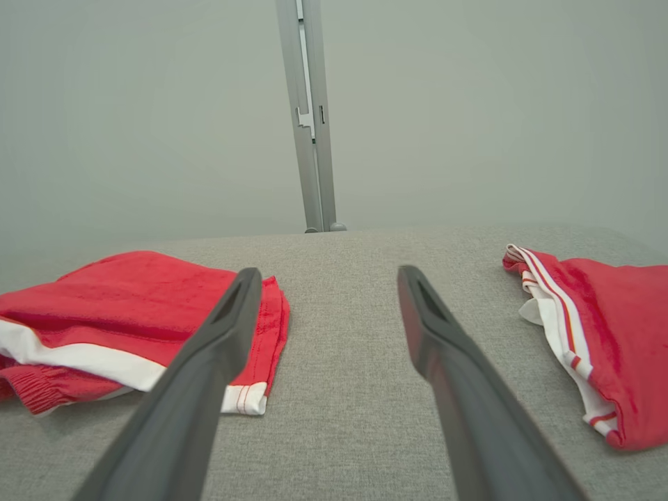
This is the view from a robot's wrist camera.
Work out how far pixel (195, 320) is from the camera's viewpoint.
27.2 centimeters.

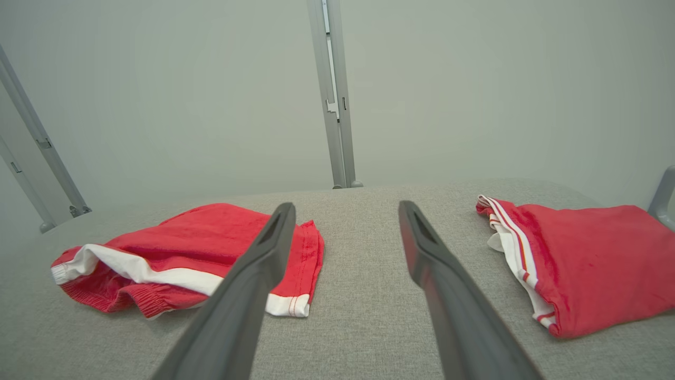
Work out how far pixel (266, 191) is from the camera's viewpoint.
86.9 centimeters.

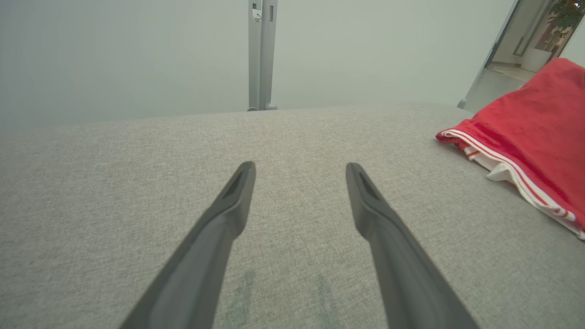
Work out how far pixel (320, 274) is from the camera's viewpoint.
14.8 centimeters.

